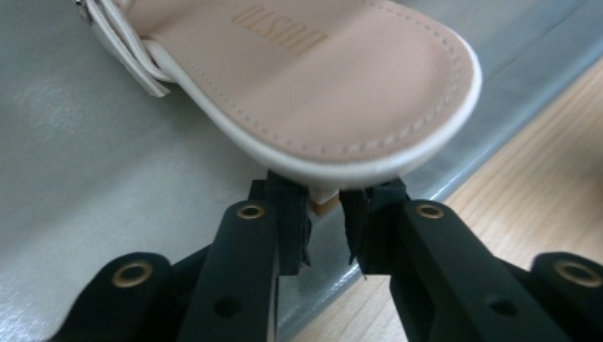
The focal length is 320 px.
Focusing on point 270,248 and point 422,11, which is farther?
point 422,11

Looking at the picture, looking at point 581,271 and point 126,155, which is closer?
point 581,271

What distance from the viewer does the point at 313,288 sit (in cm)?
13.7

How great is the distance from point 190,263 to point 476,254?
0.06 m

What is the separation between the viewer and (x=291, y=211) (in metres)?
0.09

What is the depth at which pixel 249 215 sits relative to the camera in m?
0.08

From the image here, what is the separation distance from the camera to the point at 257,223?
74mm

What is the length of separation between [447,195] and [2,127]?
235 millimetres

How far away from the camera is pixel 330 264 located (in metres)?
0.13

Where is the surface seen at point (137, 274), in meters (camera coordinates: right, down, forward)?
(-0.032, 0.020, 0.062)

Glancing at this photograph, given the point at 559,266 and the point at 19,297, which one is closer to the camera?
the point at 559,266

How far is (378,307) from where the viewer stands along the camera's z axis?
135mm

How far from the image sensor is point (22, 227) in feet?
0.50

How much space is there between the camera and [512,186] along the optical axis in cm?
15.0

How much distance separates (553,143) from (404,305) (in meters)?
0.13

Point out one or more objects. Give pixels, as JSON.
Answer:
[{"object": "sandal", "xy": [333, 75]}]

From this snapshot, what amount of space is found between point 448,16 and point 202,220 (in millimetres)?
179

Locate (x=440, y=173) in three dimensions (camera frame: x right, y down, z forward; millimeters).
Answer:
(65, 1, 151)
